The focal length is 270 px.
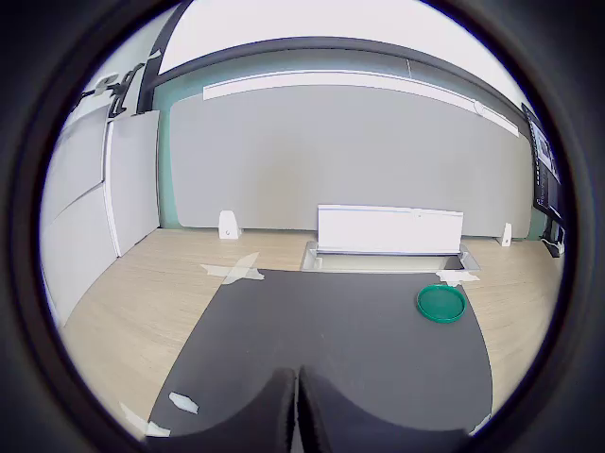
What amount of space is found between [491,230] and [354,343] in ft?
1.486

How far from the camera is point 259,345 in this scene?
0.926ft

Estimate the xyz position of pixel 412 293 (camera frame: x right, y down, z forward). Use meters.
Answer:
(0.158, 0.088, 0.357)

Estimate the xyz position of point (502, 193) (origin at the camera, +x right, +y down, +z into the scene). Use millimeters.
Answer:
(466, -95, 425)

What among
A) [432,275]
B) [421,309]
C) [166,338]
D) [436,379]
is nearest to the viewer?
[436,379]

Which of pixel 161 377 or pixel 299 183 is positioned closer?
pixel 161 377

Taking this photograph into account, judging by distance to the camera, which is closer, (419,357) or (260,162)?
(419,357)

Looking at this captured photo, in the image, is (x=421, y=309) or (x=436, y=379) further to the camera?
(x=421, y=309)

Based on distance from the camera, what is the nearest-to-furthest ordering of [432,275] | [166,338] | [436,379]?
[436,379] → [166,338] → [432,275]

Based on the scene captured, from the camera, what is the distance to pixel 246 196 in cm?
52.7

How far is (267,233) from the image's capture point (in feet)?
1.879

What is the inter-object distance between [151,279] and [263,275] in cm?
21.6

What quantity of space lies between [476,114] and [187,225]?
720mm

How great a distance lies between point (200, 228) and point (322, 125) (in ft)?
1.228

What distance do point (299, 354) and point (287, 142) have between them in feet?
1.185

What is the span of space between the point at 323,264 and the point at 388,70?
16.36 inches

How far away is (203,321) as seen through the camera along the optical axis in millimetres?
316

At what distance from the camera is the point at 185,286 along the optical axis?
0.392 metres

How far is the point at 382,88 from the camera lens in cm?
39.1

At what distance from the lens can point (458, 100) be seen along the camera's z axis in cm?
36.2

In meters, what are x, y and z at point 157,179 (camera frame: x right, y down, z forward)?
(-0.383, -0.141, 0.572)

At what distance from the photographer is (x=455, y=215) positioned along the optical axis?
46.0cm

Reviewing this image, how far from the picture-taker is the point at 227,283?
40.3 centimetres
